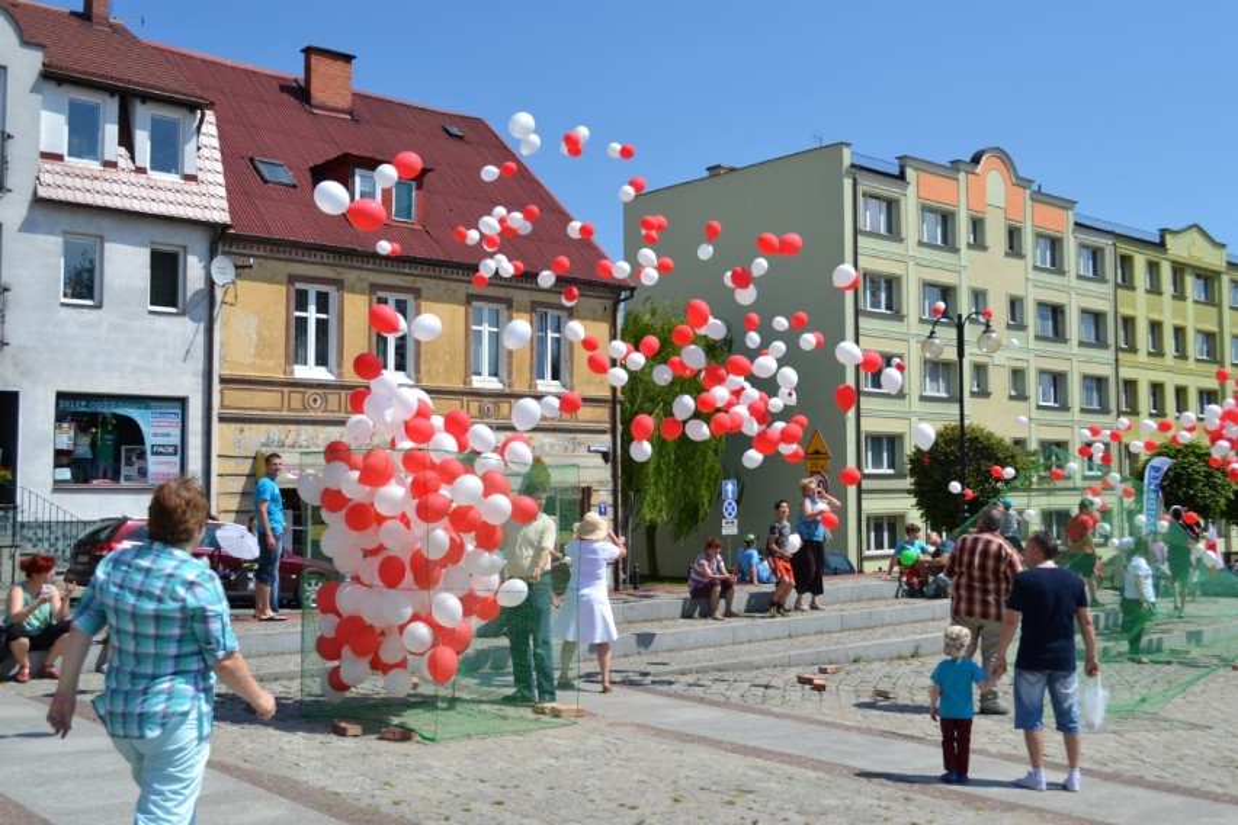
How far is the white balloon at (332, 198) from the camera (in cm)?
1056.2
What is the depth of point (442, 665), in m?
10.31
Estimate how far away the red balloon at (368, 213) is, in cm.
1079.7
